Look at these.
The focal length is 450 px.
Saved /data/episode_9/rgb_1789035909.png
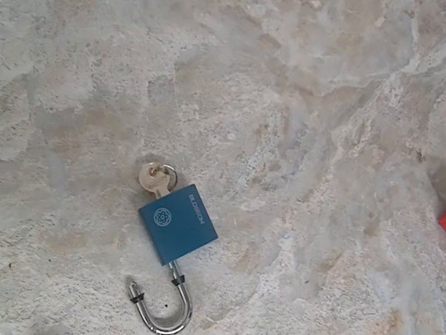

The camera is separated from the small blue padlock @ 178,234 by 25.7 centimetres.
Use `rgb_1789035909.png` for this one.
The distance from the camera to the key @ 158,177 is 27.0 centimetres.
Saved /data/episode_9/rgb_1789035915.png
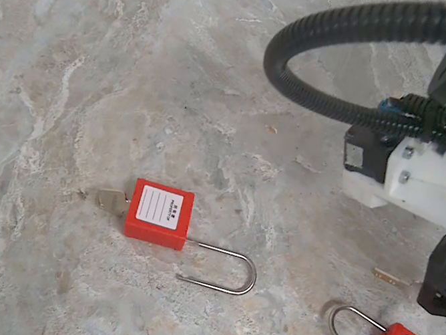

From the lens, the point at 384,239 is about 38.2 centimetres away.
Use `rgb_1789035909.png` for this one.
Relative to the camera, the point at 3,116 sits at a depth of 25.7 centimetres.
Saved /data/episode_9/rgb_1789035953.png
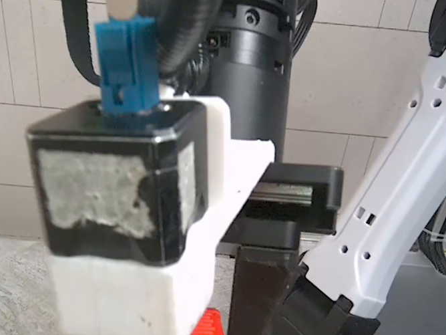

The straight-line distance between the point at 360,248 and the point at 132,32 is 30.5 centimetres.
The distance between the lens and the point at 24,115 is 65.3 centimetres.
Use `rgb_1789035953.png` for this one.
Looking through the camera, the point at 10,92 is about 63.9 centimetres away.
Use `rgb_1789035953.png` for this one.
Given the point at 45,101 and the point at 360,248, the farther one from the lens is the point at 45,101.
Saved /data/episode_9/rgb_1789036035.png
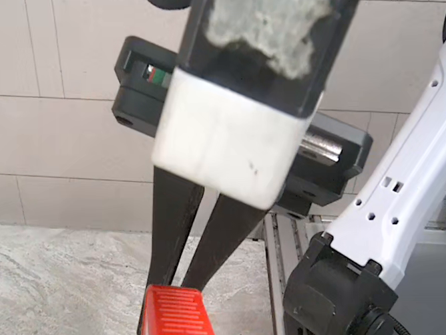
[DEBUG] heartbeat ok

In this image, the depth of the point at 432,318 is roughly 54.9 centimetres.
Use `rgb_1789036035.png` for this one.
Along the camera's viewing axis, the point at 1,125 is 69.2 centimetres out.
